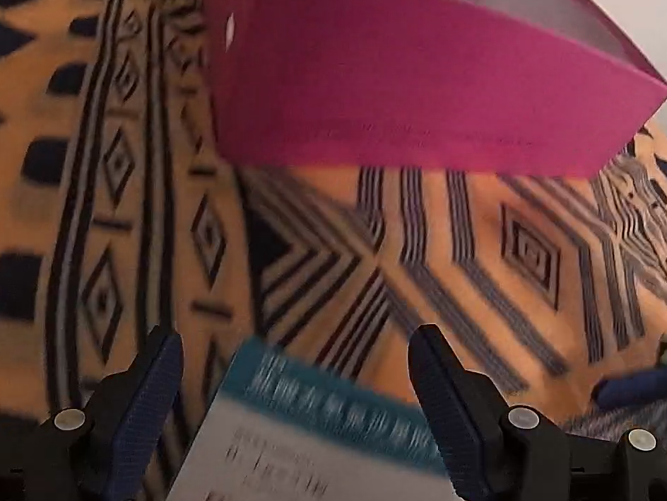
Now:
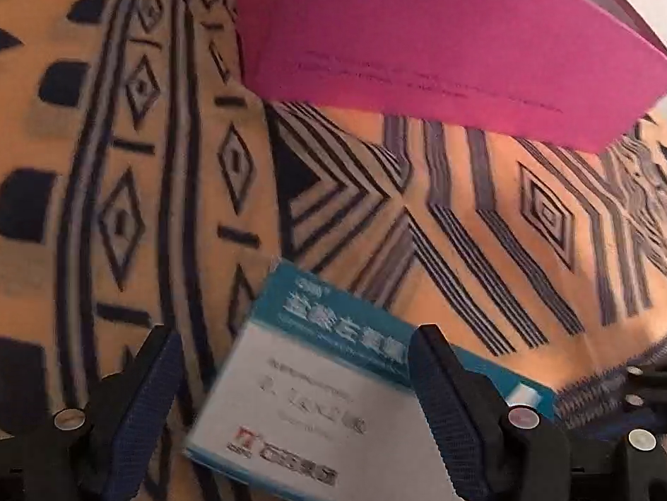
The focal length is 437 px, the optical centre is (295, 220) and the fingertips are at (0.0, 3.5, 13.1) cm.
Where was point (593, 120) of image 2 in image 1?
[581, 146]
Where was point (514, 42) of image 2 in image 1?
[487, 86]
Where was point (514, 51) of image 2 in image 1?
[489, 94]
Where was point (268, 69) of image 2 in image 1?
[237, 138]
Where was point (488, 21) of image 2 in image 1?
[458, 70]
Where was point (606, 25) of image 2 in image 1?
[584, 57]
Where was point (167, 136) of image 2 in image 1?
[143, 212]
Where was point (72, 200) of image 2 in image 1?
[58, 279]
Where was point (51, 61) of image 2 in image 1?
[33, 137]
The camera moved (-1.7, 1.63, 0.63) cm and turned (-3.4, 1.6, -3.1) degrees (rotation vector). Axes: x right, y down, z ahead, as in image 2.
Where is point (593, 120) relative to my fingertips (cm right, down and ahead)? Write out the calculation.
In image 1: (581, 146)
Lens distortion: too large to triangulate
Depth by eye ~ 24.7 cm
Right of the camera ~ 20.7 cm
Down from the camera ~ -6.9 cm
From the fingertips = (right, down, depth) - fingertips = (20.7, -6.9, 24.7) - (0.0, 3.5, 13.1) = (20.7, -10.4, 11.6) cm
Would the fingertips close on that exact spot? no
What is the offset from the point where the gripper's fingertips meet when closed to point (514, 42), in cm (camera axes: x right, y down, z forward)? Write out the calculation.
In image 1: (487, 86)
Lens distortion: too large to triangulate
Depth by eye ~ 18.2 cm
Right of the camera ~ 10.7 cm
Down from the camera ~ -8.7 cm
From the fingertips = (right, down, depth) - fingertips = (10.7, -8.7, 18.2) - (0.0, 3.5, 13.1) = (10.7, -12.2, 5.1) cm
Would the fingertips close on that exact spot? no
